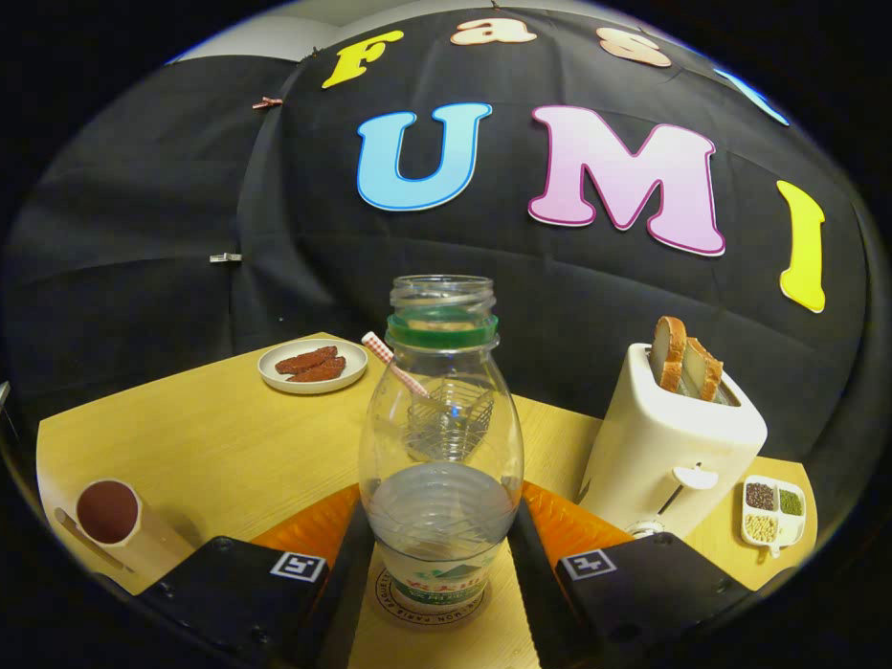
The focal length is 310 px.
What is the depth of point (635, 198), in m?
0.372
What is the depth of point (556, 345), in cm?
51.5
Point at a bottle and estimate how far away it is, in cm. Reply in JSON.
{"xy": [441, 451], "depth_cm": 8.9}
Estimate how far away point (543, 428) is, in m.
0.404
